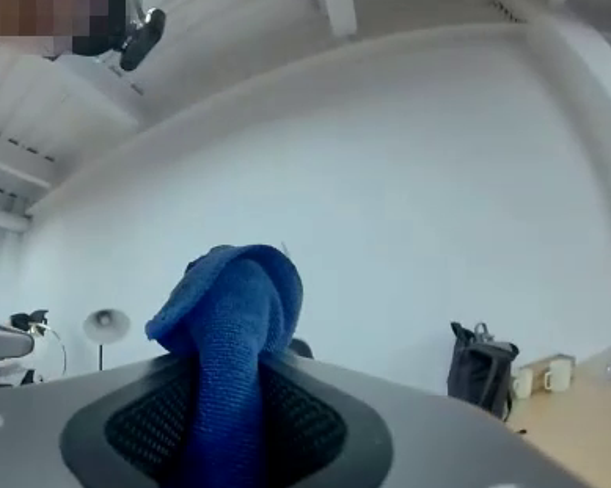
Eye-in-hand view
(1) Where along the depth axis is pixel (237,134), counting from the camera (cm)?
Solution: That's 124.9 cm.
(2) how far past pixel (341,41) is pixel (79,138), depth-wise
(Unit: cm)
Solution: Pixel (79,138) sits 28.0 cm further back.
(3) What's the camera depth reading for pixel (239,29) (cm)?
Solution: The camera is 111.1 cm from pixel (239,29).
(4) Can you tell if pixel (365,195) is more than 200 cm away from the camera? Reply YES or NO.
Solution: NO
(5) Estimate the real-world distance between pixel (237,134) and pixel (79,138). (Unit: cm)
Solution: 168.4 cm or so.
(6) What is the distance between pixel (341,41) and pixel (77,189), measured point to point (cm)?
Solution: My estimate is 241.6 cm.
